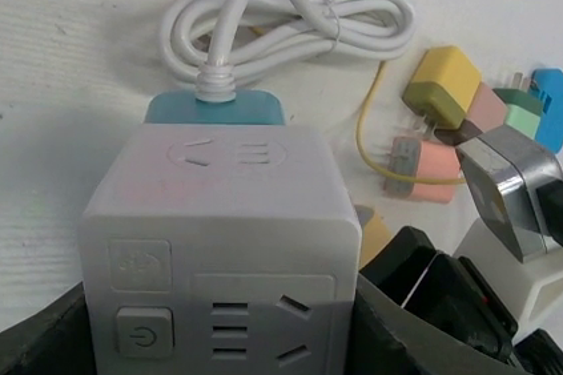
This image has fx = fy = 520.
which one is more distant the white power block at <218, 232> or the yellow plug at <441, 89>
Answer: The yellow plug sits farther back.
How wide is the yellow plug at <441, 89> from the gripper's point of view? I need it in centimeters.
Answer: 4.4 cm or so.
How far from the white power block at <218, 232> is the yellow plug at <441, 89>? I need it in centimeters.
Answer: Approximately 28.5 cm.
